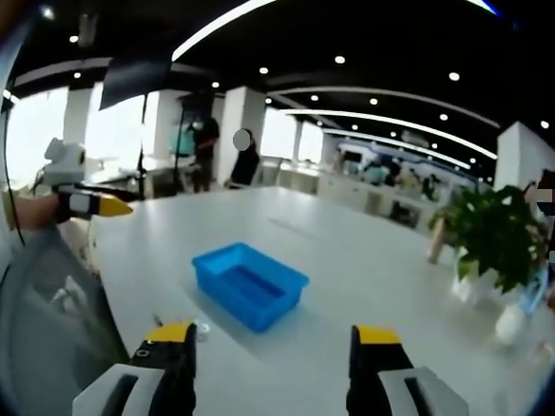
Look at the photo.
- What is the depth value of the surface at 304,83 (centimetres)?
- 335.8 cm
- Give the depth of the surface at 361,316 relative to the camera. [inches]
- 11.7 in
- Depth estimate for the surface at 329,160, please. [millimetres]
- 5368 mm
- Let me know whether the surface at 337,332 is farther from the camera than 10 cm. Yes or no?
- yes
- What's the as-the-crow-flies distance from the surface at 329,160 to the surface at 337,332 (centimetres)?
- 549.1 cm
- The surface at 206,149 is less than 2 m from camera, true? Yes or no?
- no
